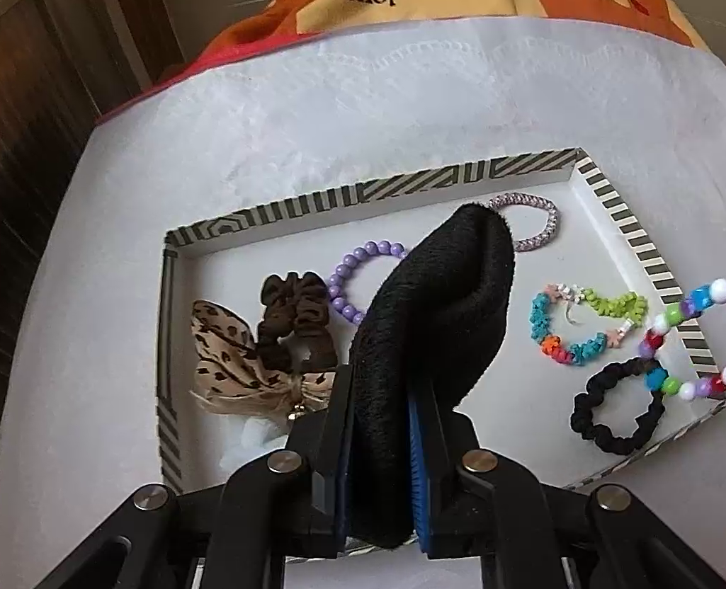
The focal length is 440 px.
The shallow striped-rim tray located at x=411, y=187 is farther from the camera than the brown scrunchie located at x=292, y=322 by five centimetres.
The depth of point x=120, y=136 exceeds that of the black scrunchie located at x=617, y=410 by fifteen centimetres.
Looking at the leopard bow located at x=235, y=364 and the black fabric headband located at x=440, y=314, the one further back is the leopard bow.
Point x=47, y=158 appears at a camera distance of forty-three centimetres.
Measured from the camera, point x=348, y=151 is thirty-five centimetres away.
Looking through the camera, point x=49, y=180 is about forty-four centimetres away.
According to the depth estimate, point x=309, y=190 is thirty-four centimetres from the camera.
